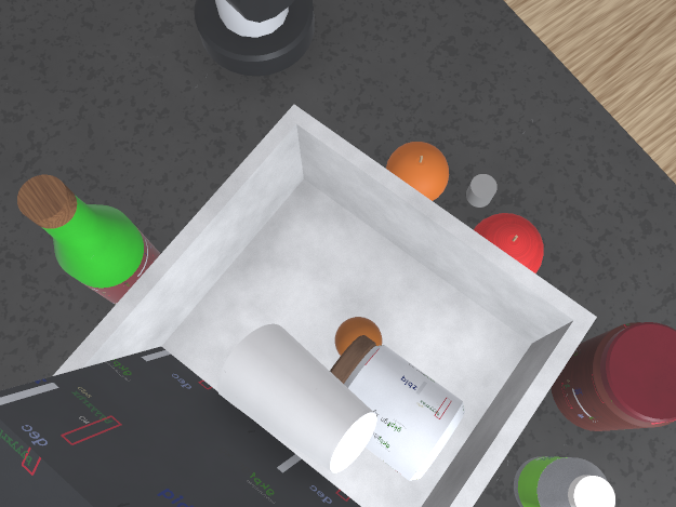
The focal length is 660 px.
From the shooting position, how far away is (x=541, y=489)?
1.661ft

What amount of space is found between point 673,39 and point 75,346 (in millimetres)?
1472

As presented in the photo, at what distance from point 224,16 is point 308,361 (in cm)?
37.0

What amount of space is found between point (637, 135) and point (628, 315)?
951 millimetres

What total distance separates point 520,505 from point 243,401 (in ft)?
0.890

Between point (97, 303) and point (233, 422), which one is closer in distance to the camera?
point (233, 422)

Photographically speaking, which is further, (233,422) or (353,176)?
(353,176)

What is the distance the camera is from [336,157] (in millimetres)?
557

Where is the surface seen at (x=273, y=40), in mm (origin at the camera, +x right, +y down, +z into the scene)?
(-66, -216, 676)

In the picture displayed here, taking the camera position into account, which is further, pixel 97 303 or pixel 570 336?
pixel 97 303

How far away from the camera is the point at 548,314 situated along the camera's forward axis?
0.531 metres

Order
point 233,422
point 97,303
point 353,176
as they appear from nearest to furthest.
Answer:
point 233,422 < point 353,176 < point 97,303

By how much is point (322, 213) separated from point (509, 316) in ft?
0.673

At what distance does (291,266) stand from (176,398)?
20.6 centimetres

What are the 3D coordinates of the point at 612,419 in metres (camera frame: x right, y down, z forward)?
(0.214, 0.130, 0.511)

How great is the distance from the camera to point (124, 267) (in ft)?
1.657

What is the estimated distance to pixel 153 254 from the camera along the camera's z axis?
55.6cm

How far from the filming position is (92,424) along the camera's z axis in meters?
0.403

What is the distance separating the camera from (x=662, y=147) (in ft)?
4.703

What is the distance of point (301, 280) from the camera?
63.8cm

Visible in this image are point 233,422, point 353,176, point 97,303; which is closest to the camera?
point 233,422

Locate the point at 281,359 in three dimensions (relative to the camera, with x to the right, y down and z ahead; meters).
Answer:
(-0.040, 0.076, 0.481)

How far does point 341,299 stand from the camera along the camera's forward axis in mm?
632
